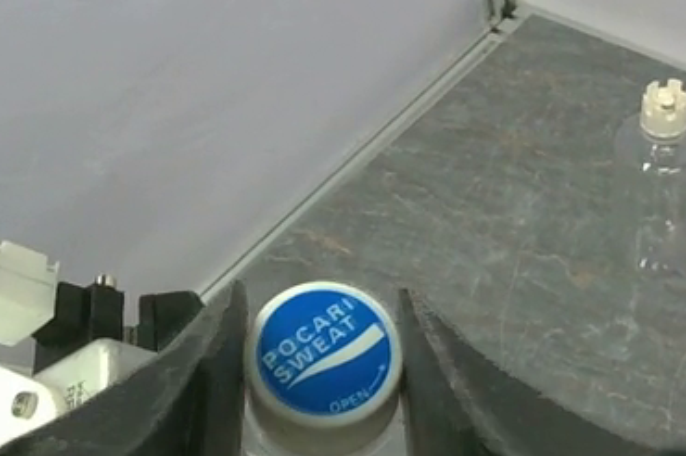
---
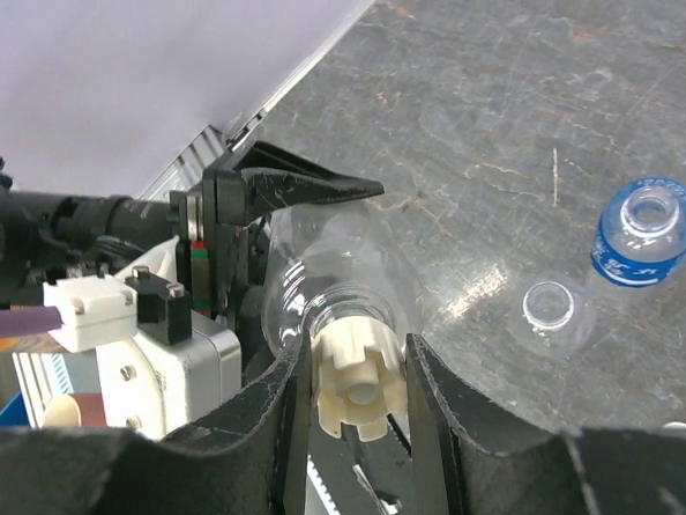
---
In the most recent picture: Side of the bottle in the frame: right.
